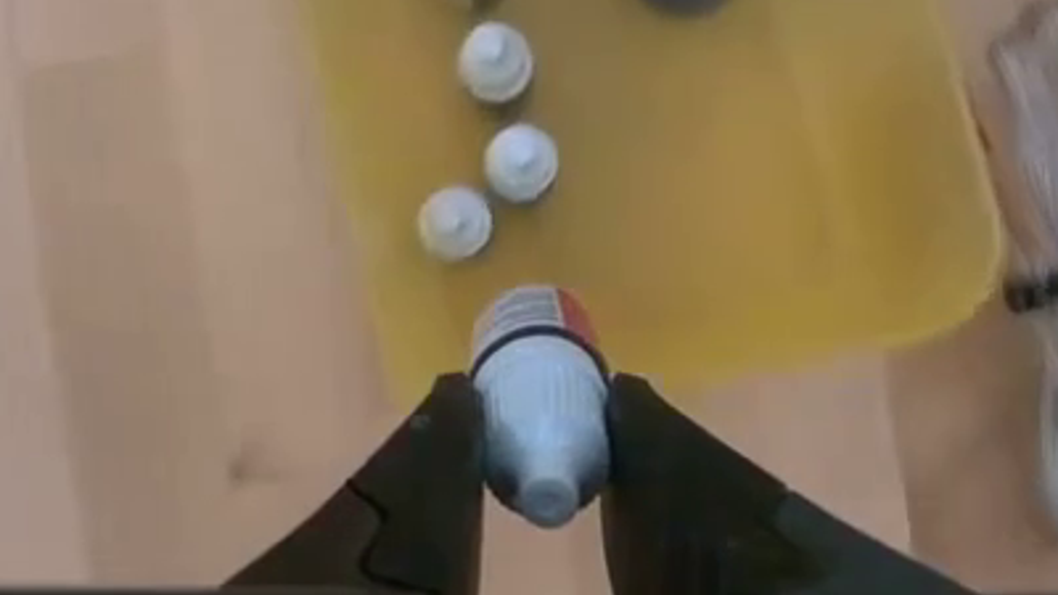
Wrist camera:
distance the yellow tray located at x=765, y=220 to the white-topped bottle located at x=519, y=162: 75 millimeters
the white-topped bottle located at x=519, y=162 measured width: 19 millimeters
the yellow tray located at x=765, y=220 depth: 242 millimeters
